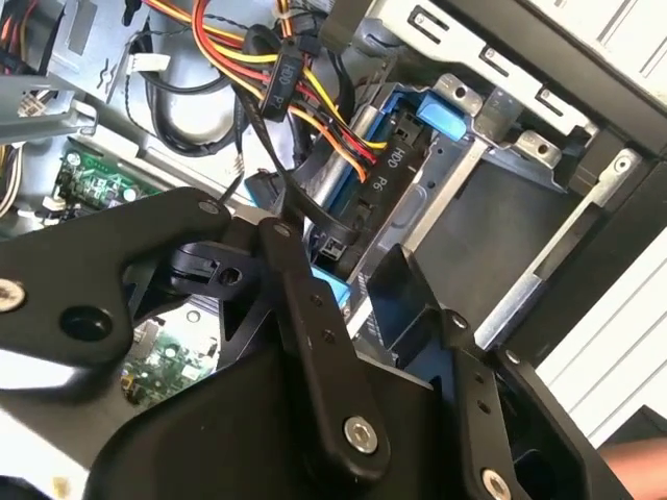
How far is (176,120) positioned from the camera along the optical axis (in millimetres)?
286

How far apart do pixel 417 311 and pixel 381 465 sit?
64 millimetres

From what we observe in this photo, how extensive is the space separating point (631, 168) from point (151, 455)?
0.159 m

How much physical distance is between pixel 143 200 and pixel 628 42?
32.9 centimetres

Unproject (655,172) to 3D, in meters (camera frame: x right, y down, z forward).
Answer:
(0.105, -0.025, 0.133)

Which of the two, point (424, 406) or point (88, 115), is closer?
point (424, 406)

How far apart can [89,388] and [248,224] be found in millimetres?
61

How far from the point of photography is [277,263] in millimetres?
99

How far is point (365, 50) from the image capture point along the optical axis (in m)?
0.220

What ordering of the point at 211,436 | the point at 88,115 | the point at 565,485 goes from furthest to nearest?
1. the point at 88,115
2. the point at 565,485
3. the point at 211,436

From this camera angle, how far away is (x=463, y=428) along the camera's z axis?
2.93 inches

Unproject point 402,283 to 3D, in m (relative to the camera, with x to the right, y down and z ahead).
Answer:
(0.023, 0.011, 0.136)

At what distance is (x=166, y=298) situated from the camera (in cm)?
9.7

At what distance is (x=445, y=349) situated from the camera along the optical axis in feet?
0.334

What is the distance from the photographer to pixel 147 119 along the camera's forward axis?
28.4cm

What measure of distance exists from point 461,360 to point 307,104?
0.100 meters

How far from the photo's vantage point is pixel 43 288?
2.49 inches

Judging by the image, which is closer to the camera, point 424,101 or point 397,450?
point 397,450

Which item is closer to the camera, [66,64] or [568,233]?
[568,233]

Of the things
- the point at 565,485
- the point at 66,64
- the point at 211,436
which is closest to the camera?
the point at 211,436

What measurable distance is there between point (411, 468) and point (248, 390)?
0.030 meters

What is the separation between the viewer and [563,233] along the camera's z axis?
0.481 feet

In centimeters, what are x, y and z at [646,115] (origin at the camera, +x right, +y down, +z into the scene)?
(9.8, -4.2, 12.7)
